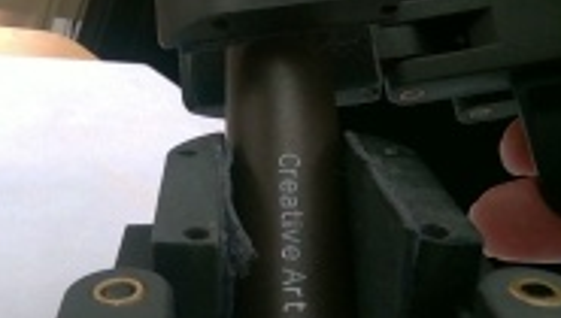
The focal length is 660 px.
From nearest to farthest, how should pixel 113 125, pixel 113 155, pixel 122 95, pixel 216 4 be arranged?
pixel 216 4 < pixel 113 155 < pixel 113 125 < pixel 122 95

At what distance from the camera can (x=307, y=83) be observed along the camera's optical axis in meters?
0.103

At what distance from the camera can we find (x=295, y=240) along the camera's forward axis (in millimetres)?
91

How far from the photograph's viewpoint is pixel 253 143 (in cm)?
9.9

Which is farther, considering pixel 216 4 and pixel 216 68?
pixel 216 68

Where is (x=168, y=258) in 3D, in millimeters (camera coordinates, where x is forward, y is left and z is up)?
(76, 13, -12)

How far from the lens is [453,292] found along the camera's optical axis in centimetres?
7.8

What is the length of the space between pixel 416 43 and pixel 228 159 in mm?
66

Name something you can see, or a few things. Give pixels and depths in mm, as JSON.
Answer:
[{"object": "handle", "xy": [292, 261], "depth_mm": 89}]

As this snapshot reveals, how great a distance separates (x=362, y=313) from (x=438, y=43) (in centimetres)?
8.0

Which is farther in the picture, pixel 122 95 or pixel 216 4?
pixel 122 95

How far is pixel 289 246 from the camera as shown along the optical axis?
9.0 cm

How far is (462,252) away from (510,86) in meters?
0.085

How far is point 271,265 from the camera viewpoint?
0.293 ft

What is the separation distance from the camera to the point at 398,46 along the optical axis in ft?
0.481

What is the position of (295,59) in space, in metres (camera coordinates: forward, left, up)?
(0.104, -0.002, 0.015)

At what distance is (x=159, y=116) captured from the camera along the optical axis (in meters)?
0.405

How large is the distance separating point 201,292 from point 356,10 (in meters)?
0.047
